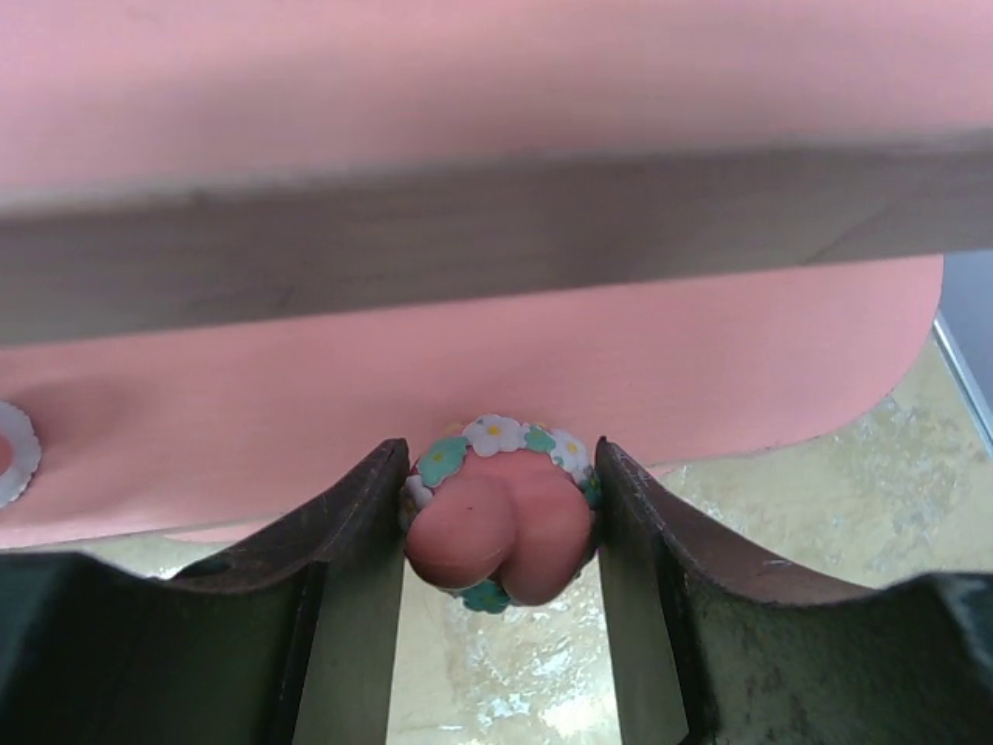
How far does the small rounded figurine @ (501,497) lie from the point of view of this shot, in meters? 0.113 meters
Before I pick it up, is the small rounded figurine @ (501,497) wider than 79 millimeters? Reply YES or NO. NO
